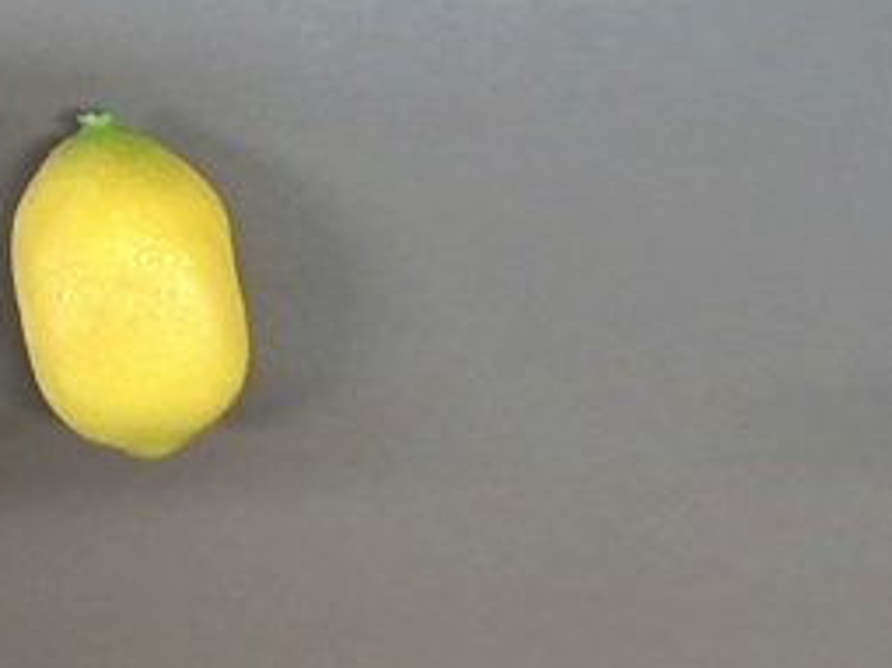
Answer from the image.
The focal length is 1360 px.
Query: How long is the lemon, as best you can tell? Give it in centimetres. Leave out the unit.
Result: 9.4
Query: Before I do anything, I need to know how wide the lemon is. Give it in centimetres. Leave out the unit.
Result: 5.7
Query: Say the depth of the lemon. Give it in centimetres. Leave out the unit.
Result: 33.1
